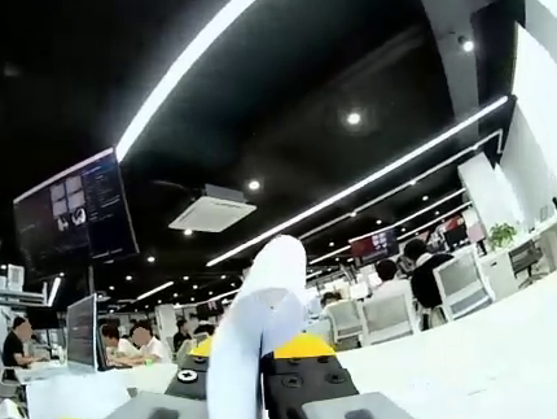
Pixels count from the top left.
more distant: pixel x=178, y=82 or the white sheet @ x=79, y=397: Pixel x=178, y=82
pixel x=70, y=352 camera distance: 0.67 m
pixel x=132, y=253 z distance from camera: 0.76 m
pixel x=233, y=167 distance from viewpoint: 3.38 m
